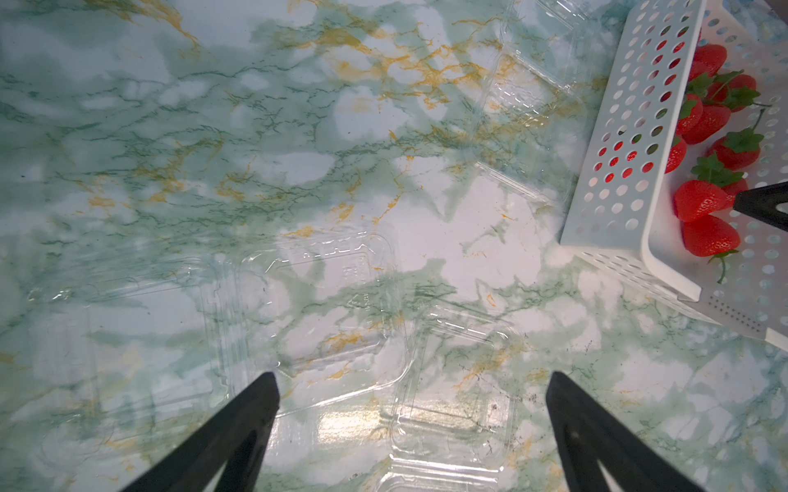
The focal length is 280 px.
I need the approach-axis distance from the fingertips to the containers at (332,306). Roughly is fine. 10cm.
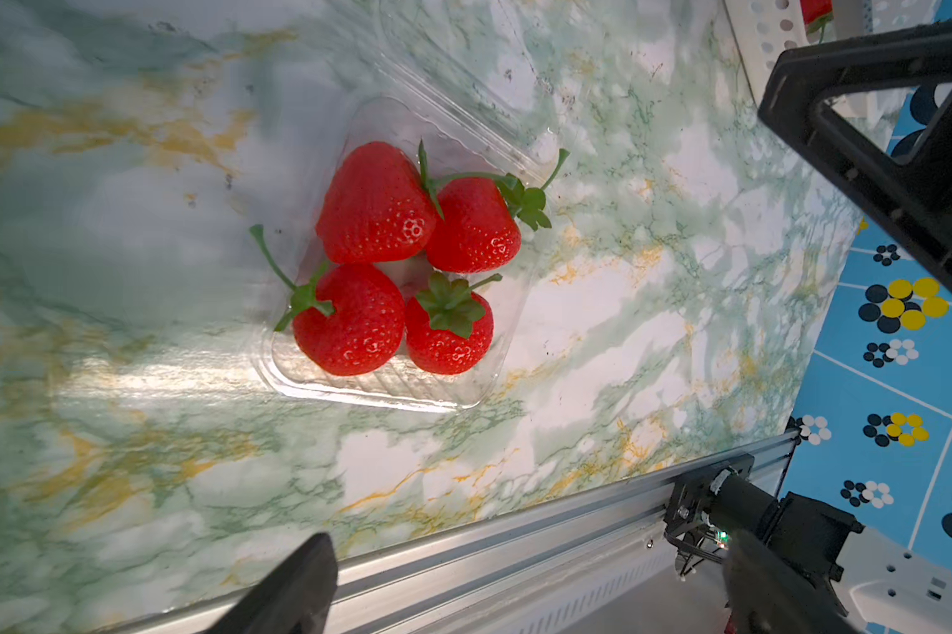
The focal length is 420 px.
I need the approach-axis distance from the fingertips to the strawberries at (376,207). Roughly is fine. 9cm.
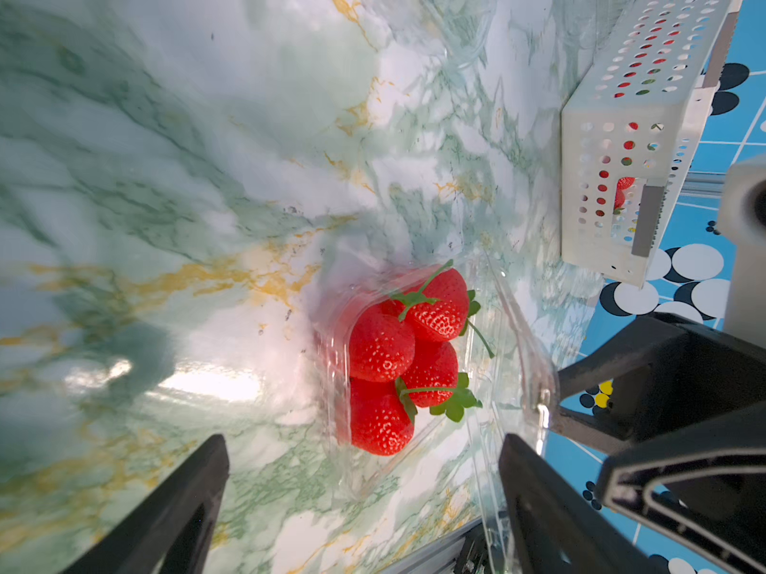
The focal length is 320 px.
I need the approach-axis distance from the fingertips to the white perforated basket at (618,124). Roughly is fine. 22cm.
